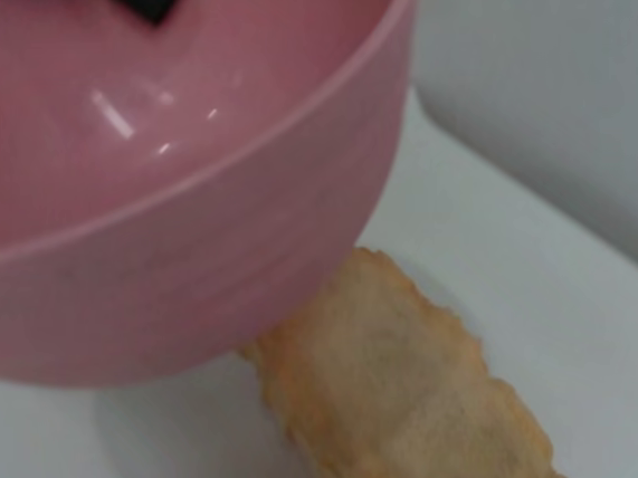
Using depth, how far is point [574, 302] from point [526, 371]? Report lengths in centimeters. Leave out the unit.
5.3

Next, the distance between point [477, 95] and point [586, 298]. Report lengths in centimeters. Leave out the unit.
16.8

How much further from the camera does point [426, 99] appear to be than point [611, 335]? Report lengths in centimeters. Leave out the unit.
16.4

Judging from the image, how far is point [611, 335] from point [426, 99]? Report lengths in centimeters. Leave out the unit.
22.2

